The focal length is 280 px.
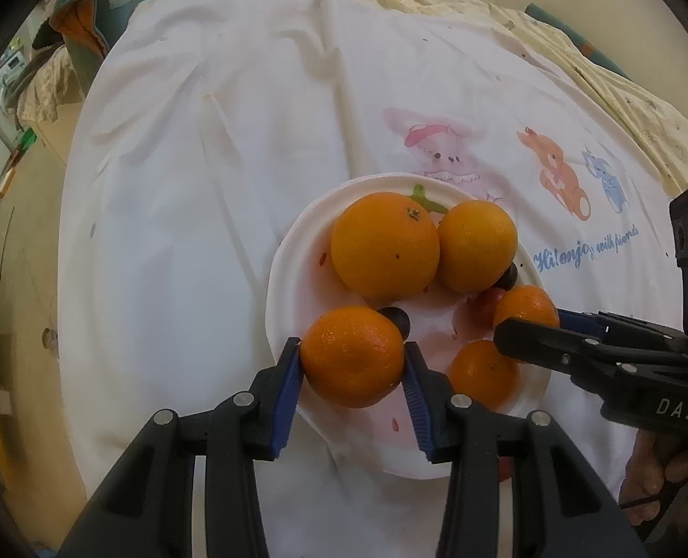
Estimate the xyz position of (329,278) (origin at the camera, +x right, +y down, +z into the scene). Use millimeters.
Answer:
(-9, 0, 167)

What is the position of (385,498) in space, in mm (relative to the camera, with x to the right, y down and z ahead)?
(23, 128, 123)

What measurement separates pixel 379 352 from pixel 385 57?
1.179ft

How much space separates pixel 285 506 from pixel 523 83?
0.628 meters

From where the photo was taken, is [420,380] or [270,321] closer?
[420,380]

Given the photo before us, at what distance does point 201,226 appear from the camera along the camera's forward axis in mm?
153

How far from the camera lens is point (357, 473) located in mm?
127

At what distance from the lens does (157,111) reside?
167mm

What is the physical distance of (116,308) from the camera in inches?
4.36

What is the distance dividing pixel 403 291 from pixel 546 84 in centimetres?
63.4

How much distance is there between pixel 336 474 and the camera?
0.411ft

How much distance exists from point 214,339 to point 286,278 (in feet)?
0.170

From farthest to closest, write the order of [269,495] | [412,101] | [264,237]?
[412,101] → [264,237] → [269,495]

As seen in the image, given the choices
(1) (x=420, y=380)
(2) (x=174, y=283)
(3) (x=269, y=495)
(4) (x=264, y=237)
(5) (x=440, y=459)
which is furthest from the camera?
(4) (x=264, y=237)

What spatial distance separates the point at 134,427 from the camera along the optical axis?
0.094m

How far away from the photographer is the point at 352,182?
0.173m

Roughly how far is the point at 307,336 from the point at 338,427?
0.167 feet

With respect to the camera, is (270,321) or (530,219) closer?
(270,321)

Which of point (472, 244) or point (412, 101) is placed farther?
point (412, 101)

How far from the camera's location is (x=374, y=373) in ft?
0.329

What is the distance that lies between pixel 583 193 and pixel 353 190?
1.026 feet

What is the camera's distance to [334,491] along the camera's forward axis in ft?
0.395

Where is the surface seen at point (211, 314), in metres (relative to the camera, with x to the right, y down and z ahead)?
(-0.072, 0.019, 0.137)
